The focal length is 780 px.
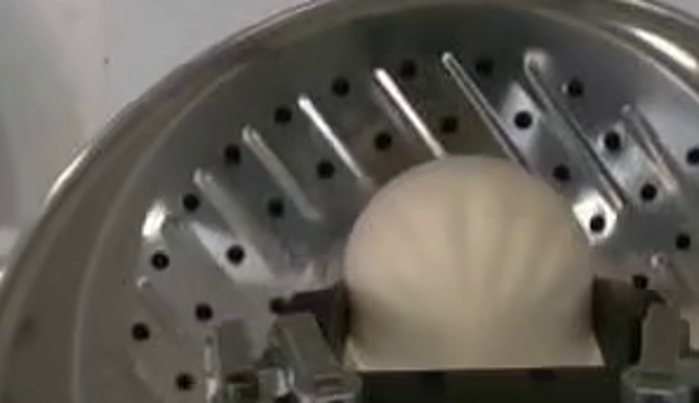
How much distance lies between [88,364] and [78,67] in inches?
7.42

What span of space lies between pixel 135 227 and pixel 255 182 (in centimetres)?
4.5

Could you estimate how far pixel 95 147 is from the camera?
209 mm

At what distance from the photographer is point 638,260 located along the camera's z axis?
0.30 metres

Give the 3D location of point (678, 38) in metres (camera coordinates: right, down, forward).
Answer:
(0.095, -0.046, 0.211)

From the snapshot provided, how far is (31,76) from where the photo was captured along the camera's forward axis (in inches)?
16.94

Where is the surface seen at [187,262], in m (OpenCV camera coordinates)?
(-0.059, 0.022, 0.299)

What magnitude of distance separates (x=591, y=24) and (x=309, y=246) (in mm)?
133

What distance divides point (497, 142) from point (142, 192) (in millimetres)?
129

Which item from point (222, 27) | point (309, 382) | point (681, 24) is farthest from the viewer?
point (222, 27)

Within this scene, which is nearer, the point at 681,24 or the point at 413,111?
the point at 681,24

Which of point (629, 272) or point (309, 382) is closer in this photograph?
point (309, 382)

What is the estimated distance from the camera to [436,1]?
0.705ft

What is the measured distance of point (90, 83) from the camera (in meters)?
0.43

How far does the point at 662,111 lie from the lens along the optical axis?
28.1cm

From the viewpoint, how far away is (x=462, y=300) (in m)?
0.22

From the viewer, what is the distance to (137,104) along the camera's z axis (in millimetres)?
208

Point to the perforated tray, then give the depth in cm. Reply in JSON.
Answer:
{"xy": [236, 217], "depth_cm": 29.4}
